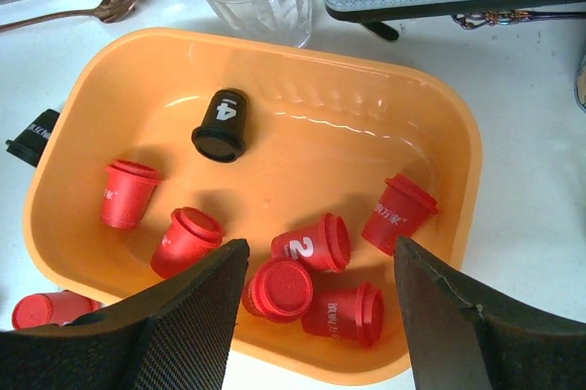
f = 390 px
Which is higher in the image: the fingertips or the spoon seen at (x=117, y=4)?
the spoon seen at (x=117, y=4)
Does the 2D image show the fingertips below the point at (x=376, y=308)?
no
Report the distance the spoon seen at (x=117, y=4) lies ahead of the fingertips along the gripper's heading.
24.8 centimetres
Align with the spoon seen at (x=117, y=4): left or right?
left
